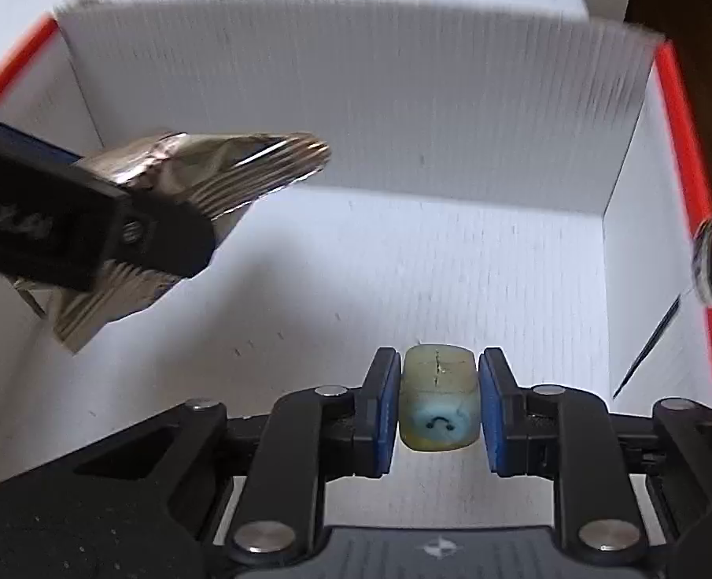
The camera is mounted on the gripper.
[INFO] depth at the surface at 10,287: 10 in
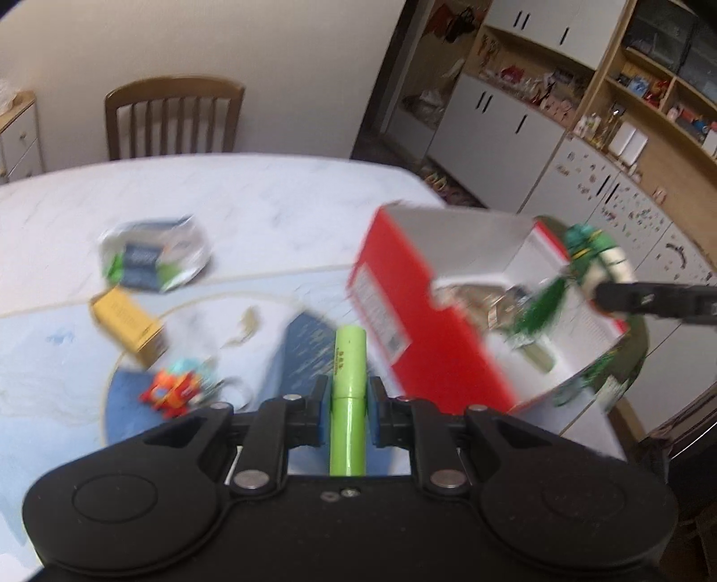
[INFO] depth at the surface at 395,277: 11 in
